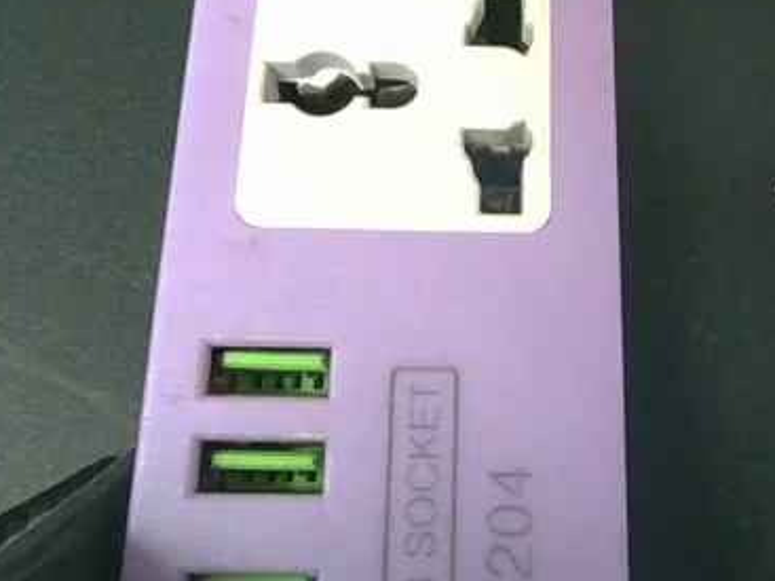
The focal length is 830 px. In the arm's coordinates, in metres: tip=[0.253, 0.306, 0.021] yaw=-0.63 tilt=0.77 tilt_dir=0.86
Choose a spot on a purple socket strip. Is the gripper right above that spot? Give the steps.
Purple socket strip: at (461, 539)
Where the gripper would land: (530, 501)
Offset right in the image ≈ -0.008 m
Offset up in the image ≈ -0.003 m
Image right, in the arm's axes = (cos(yaw), sin(yaw)) = (cos(-0.63), sin(-0.63)) = (0.808, -0.589)
Image up, in the arm's axes = (-sin(yaw), cos(yaw)) = (0.589, 0.808)
Move = offset right * image right + offset up * image up = -0.008 * (0.808, -0.589) + (-0.003) * (0.589, 0.808) = (-0.008, 0.002) m
Target = tip + move = (0.253, 0.306) + (-0.008, 0.002) = (0.245, 0.308) m
Distance to move = sqrt((-0.008)^2 + 0.002^2) = 0.008 m
Lined up (within 0.02 m)? 0.008 < 0.02, so yes
